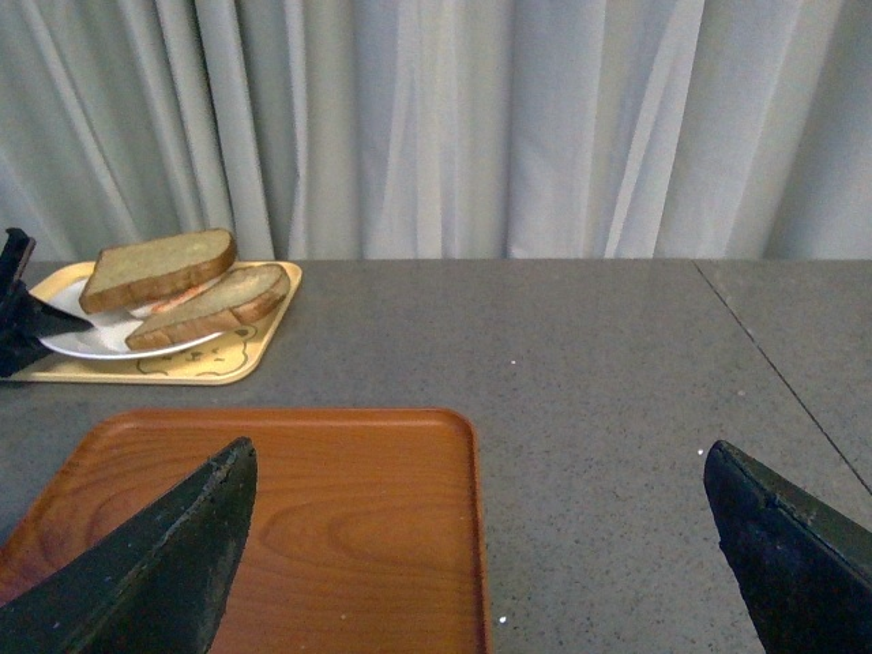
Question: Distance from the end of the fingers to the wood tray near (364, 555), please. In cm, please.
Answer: 27.5

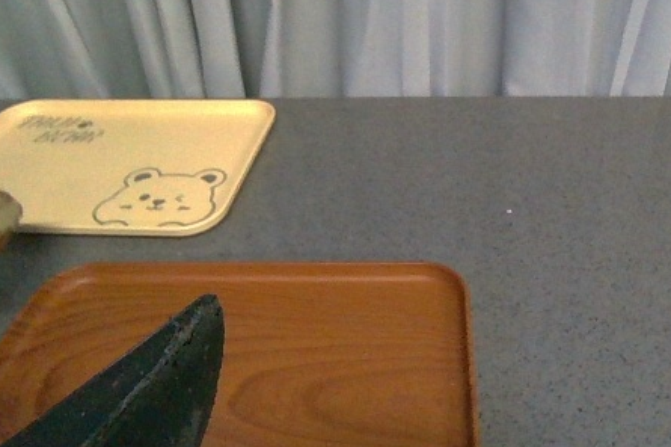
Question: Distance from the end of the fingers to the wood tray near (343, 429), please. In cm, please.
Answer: 27.4

